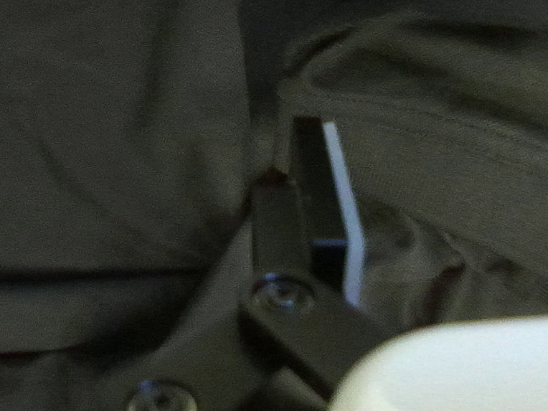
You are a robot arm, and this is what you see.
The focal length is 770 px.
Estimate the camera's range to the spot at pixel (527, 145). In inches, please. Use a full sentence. The spot at pixel (527, 145) appears at a camera distance of 9.7 inches.
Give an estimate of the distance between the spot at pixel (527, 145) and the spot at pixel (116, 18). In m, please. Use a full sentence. The vector from the spot at pixel (527, 145) to the spot at pixel (116, 18) has a length of 0.152 meters.
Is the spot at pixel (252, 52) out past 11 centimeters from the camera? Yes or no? Yes.
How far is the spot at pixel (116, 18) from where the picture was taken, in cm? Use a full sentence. The camera is separated from the spot at pixel (116, 18) by 28.4 centimeters.
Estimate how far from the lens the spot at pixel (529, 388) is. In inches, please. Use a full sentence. From the lens, the spot at pixel (529, 388) is about 2.9 inches away.
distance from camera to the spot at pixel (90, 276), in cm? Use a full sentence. From where the picture was taken, the spot at pixel (90, 276) is about 32.0 centimeters away.
